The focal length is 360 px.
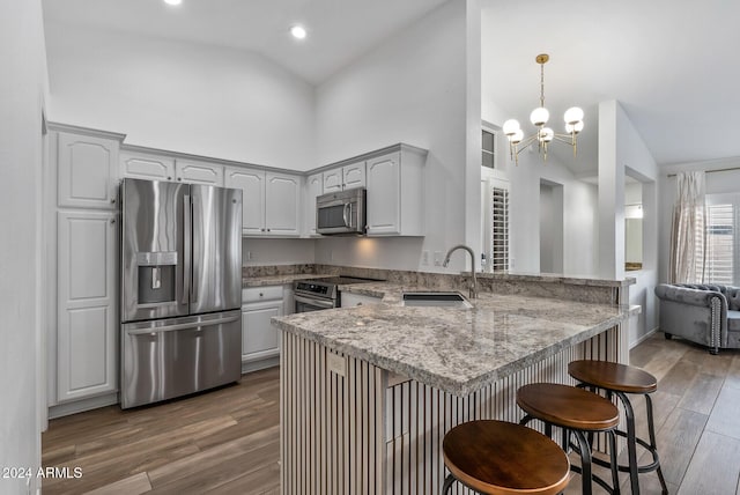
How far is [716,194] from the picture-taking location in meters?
5.50

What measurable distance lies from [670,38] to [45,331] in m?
5.83

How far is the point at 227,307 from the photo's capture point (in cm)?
344

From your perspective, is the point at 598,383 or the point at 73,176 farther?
the point at 73,176

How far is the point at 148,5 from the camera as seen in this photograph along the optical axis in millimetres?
3350

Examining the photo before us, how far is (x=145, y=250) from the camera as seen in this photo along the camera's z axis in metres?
2.97

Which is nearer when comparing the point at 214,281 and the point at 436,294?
the point at 436,294

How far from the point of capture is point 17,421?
1.04 meters

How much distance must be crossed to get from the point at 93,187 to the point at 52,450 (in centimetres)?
188

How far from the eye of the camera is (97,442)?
2441 millimetres

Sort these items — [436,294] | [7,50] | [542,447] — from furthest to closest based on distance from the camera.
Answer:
[436,294], [542,447], [7,50]

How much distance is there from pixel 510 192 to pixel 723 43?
8.22 feet

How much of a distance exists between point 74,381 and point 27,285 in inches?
78.9

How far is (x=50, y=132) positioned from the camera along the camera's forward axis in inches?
107

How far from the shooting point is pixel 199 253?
3.25 meters

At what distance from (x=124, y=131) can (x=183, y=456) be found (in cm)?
310

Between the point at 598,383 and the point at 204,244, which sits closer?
the point at 598,383

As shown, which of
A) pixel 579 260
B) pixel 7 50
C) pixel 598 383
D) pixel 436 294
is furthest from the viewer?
pixel 579 260

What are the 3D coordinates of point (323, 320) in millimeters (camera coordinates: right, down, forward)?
(-224, 351, 1729)

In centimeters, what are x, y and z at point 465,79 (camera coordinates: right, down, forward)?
(86, -152, 327)

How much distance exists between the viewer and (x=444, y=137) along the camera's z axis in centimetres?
345

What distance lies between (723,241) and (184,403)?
7.40 metres

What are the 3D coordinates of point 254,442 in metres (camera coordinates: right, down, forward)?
(-0.77, 1.31, 2.43)
